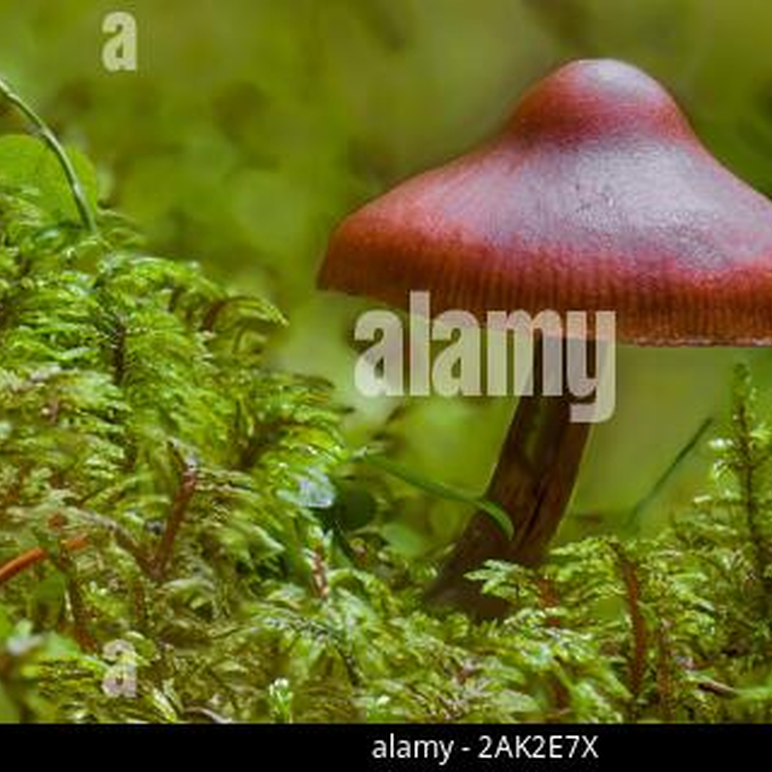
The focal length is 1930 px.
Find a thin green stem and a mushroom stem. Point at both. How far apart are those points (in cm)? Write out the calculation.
Thin green stem: pixel (54, 148), depth ~ 13.0 cm
Mushroom stem: pixel (519, 495), depth ~ 13.0 cm
Difference in the image plane ~ 3.9 cm
Depth difference = 13.0 - 13.0 = 0.0 cm
Straight-line distance = sqrt(difference in the image plane**2 + depth difference**2) = sqrt(3.9**2 + 0.0**2) = 3.9 cm
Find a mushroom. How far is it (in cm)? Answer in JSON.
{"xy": [589, 249], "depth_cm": 11.6}
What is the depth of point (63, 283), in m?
0.115
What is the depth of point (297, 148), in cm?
18.8
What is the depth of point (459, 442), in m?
0.165
